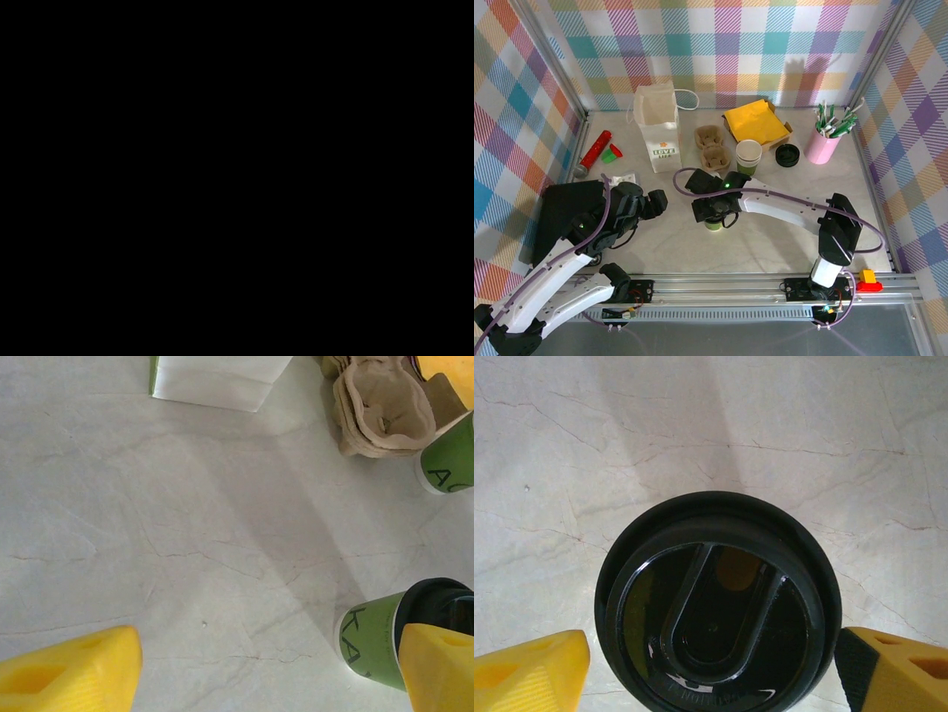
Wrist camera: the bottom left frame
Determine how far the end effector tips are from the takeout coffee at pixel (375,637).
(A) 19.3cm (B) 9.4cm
(A) 19.3cm

